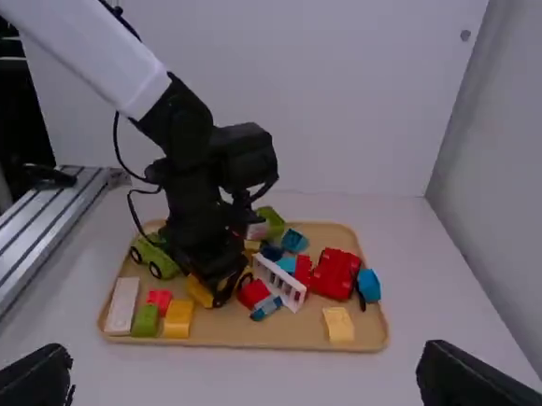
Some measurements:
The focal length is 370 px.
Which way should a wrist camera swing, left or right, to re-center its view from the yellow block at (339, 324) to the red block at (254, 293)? Left.
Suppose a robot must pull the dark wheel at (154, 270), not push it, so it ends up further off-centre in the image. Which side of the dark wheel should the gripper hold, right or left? Left.
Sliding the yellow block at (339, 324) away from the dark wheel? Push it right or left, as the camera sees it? Right.
